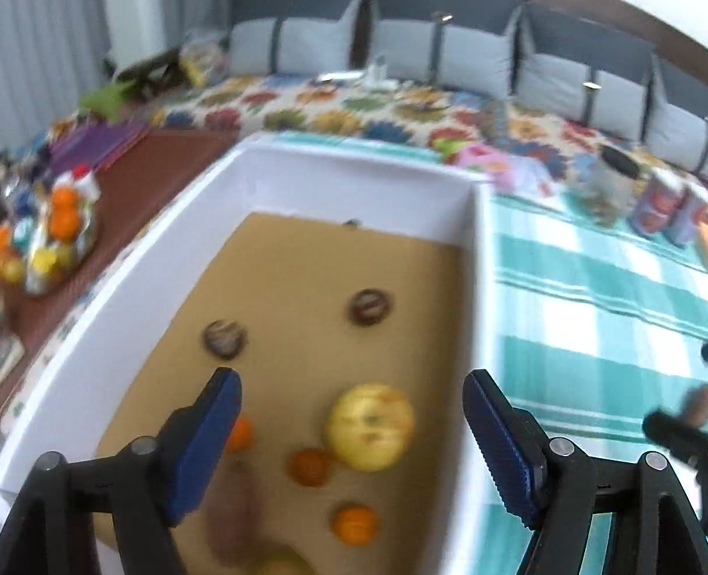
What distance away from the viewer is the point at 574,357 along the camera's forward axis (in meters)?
0.329

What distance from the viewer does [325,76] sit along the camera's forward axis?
1121 mm

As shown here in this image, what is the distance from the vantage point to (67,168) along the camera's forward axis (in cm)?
72.4

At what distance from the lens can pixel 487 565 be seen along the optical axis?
0.202 metres

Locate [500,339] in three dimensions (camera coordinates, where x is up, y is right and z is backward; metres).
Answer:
(-0.054, 0.152, -0.348)

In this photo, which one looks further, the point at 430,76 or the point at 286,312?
the point at 430,76

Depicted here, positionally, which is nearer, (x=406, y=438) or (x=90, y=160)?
(x=406, y=438)

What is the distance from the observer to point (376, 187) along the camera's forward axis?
1.342ft

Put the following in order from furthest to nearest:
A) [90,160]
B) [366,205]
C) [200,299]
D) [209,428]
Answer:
[90,160] > [366,205] > [200,299] > [209,428]

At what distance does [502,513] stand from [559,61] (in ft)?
4.391

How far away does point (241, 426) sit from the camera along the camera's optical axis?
0.259 metres

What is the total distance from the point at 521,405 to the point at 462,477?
0.159 metres

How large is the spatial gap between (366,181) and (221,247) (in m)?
0.193

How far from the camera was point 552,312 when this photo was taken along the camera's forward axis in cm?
37.0

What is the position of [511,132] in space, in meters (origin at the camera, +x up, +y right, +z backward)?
(0.447, 0.459, -0.898)

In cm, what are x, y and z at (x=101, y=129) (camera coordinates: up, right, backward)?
(51.8, -83.5, -88.3)

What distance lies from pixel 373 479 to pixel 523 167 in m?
0.503

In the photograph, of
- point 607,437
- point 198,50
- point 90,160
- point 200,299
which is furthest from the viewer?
point 198,50

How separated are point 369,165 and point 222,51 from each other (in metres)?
1.249

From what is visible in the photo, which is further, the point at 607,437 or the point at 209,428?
the point at 607,437

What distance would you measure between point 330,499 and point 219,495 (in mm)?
84

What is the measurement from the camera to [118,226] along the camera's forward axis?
1.929ft

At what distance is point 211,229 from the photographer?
38.9 cm
